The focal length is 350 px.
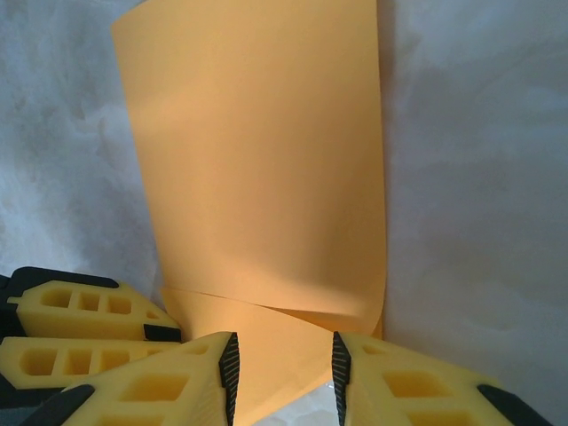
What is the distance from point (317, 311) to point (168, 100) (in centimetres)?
8.9

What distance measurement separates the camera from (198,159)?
122mm

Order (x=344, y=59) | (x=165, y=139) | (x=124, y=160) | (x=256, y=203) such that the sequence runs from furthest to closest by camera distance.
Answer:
(x=124, y=160) → (x=165, y=139) → (x=256, y=203) → (x=344, y=59)

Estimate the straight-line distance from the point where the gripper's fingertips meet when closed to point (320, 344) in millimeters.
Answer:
19

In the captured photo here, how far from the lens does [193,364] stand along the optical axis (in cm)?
7.2

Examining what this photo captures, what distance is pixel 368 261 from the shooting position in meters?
0.092

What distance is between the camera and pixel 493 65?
67mm

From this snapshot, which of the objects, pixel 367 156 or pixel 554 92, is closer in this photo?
pixel 554 92

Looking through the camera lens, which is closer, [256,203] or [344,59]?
[344,59]

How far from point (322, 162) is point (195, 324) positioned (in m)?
0.094

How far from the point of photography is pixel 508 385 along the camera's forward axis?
0.257ft

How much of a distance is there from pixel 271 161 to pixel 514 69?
62 mm

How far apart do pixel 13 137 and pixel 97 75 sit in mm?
123

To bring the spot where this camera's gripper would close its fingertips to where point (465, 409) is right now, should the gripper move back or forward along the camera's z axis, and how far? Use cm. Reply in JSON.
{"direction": "back", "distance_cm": 3.6}

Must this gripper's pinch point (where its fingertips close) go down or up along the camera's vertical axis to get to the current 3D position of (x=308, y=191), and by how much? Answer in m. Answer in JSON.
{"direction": "up", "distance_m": 0.042}

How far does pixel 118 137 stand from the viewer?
151 mm

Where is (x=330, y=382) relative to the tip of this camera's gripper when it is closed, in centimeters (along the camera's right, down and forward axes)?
(1.4, 1.7, 1.7)

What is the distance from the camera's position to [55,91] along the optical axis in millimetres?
177

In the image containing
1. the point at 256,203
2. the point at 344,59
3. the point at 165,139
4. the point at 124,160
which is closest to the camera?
the point at 344,59

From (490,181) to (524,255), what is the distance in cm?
1.7

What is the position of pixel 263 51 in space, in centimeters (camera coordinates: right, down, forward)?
(-0.6, -4.5, 9.6)

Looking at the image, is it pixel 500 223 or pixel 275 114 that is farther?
pixel 275 114

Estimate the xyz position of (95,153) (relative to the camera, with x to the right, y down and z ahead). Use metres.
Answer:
(-0.091, -0.030, 0.167)

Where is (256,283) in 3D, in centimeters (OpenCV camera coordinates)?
(-1.0, 2.3, 11.9)

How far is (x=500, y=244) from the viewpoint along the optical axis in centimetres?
7.3

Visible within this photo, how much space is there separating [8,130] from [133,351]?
19.4 cm

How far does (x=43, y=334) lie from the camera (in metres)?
0.133
